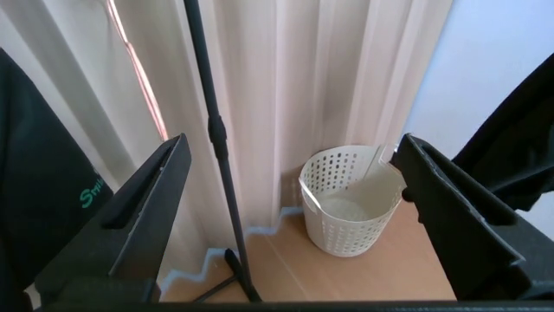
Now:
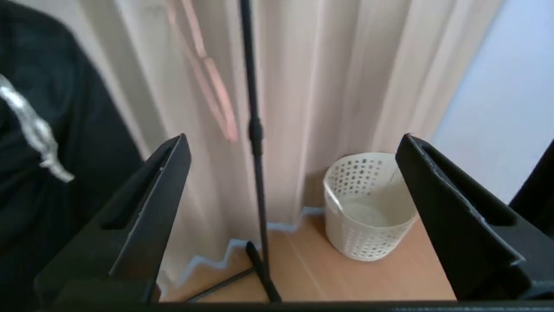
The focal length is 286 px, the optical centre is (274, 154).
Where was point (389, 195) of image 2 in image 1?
[366, 188]
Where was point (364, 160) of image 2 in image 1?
[339, 154]
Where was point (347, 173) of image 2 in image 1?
[323, 169]
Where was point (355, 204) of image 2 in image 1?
[333, 199]
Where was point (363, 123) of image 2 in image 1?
[335, 117]
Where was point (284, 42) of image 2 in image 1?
[243, 36]
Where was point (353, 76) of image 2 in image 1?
[320, 69]
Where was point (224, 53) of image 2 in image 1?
[177, 49]
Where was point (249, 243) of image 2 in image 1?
[228, 250]
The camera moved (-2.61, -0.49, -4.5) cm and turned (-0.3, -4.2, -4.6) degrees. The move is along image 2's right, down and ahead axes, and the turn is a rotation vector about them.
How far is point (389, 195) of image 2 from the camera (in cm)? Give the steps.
Same point in image 1: (366, 188)
Lens distortion: small
Without the rotation = (366, 188) rotated by (0.3, 4.2, 4.6) degrees = (387, 196)
Parallax in x = 387 - 389 = -2 px, too small to triangulate
Depth ≈ 131.6 cm
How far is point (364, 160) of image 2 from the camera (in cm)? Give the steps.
Same point in image 1: (339, 154)
Lens distortion: small
Without the rotation = (339, 154) rotated by (0.3, 4.2, 4.6) degrees = (361, 159)
Parallax in x = 361 - 364 = -3 px, too small to triangulate
Depth ≈ 127.3 cm
